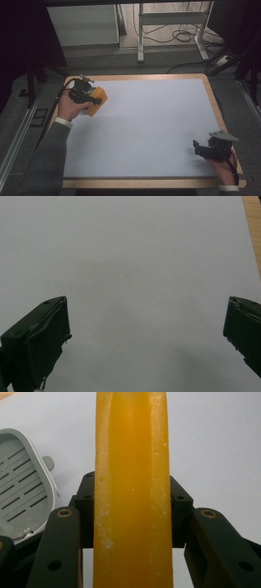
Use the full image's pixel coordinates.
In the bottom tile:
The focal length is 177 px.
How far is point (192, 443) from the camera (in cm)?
27.2
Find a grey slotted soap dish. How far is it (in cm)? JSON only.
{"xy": [3, 486], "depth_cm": 20.3}
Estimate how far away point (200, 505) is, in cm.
24.6
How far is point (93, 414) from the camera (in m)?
0.274
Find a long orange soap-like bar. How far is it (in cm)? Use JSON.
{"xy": [131, 441], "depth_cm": 7.6}
